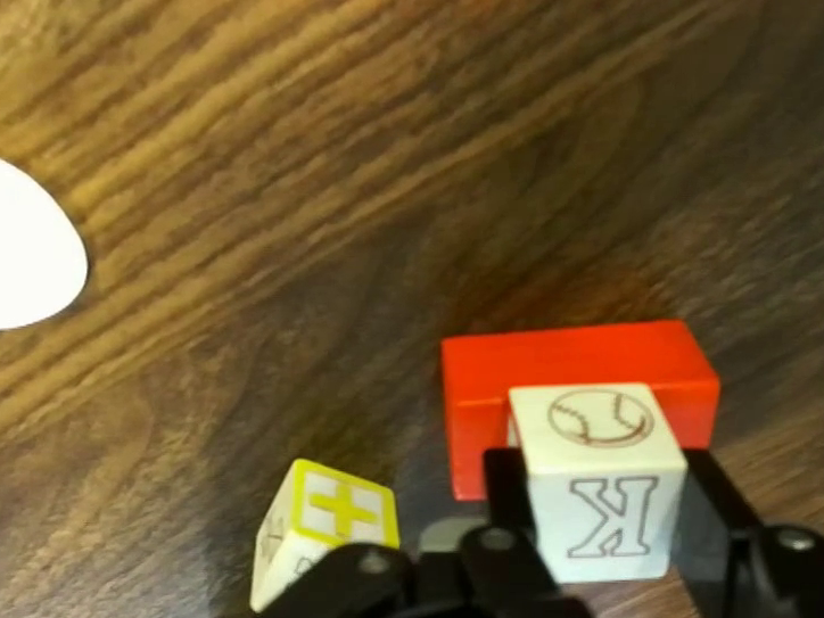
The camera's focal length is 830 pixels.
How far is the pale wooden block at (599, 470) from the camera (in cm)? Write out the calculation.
Real span ≈ 4.0 cm
Edge pixels: (595, 383), (605, 581)
Span in the image = sqrt((605 - 595)^2 + (581 - 383)^2) = 198 px
Depth = focal length * real span / span in the image = 830 * 4.0 / 198 = 16.8 cm
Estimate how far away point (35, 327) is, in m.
0.194
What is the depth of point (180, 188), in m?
0.177
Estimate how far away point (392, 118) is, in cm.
17.2
